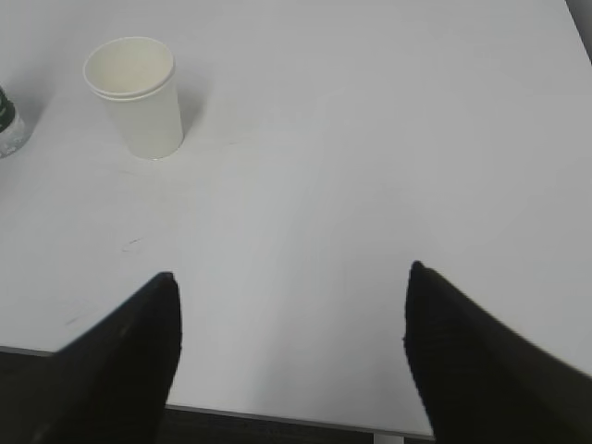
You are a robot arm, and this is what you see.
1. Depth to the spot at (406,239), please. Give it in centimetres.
The estimated depth of the spot at (406,239) from the camera is 38.9 centimetres.
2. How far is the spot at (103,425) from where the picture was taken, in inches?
The spot at (103,425) has a depth from the camera of 2.9 inches.
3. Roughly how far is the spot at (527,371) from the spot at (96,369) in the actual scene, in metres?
The distance separating the spot at (527,371) and the spot at (96,369) is roughly 0.070 metres.
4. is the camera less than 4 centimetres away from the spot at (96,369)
nope
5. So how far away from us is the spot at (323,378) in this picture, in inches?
Looking through the camera, the spot at (323,378) is about 12.7 inches away.
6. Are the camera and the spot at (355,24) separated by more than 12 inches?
yep
